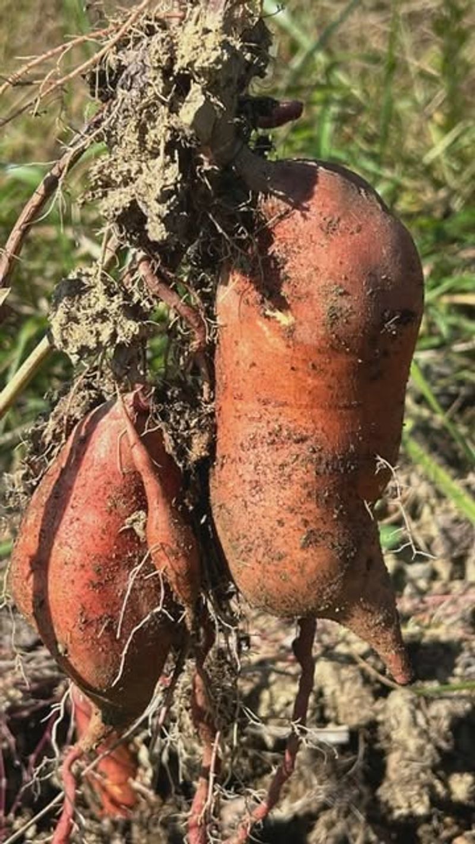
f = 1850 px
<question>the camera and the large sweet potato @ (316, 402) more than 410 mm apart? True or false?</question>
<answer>true</answer>
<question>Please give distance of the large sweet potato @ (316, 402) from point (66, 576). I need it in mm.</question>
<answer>111</answer>
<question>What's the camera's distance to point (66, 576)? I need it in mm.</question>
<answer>663</answer>
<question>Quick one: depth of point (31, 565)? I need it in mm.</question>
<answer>679</answer>
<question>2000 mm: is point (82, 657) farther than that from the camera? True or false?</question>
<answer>false</answer>
